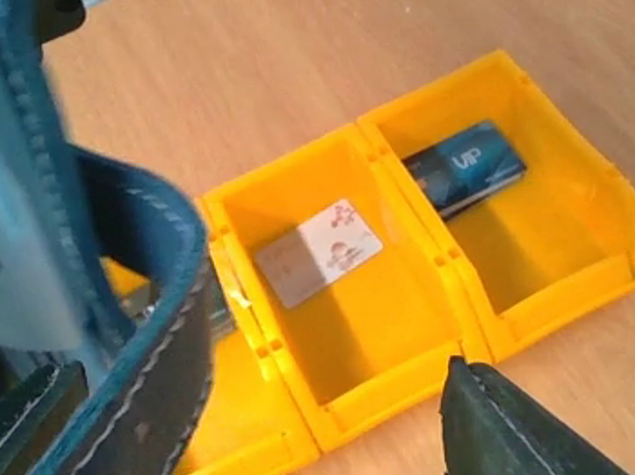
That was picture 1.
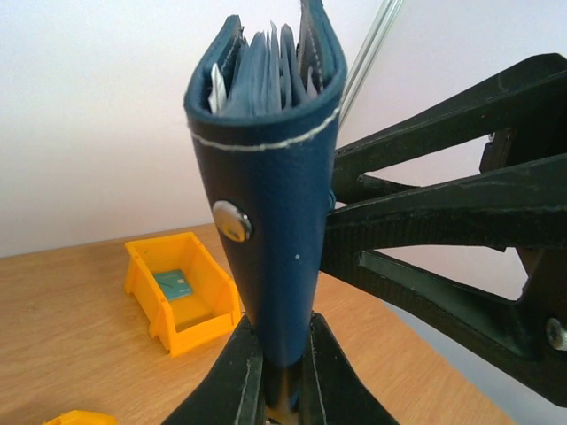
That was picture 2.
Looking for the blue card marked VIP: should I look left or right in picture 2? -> left
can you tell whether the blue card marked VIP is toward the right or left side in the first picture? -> right
